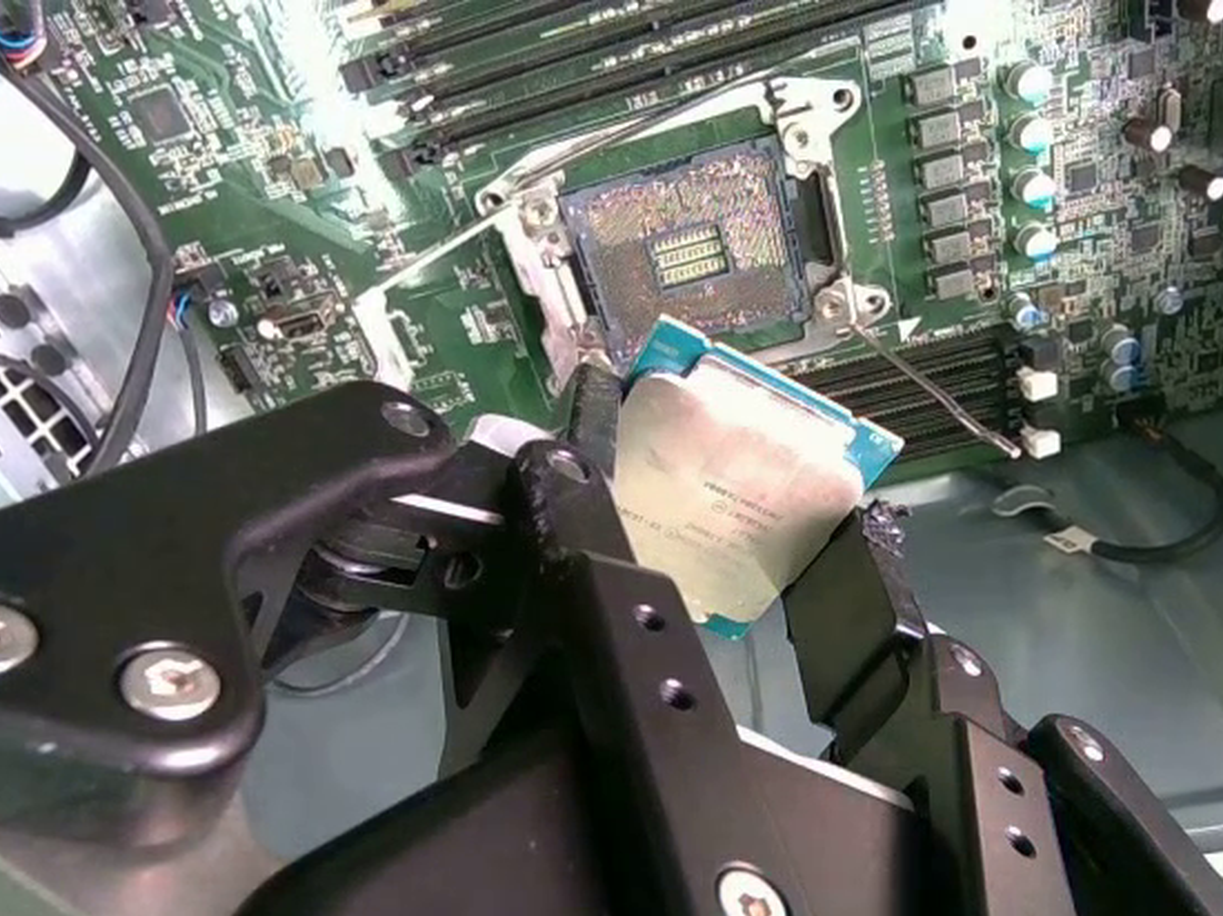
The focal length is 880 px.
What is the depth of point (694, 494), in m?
0.145
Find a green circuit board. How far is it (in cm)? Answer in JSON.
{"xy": [312, 143], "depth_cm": 22.8}
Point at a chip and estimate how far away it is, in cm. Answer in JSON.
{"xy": [692, 239], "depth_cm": 23.9}
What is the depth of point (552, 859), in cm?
6.5
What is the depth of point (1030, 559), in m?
0.252
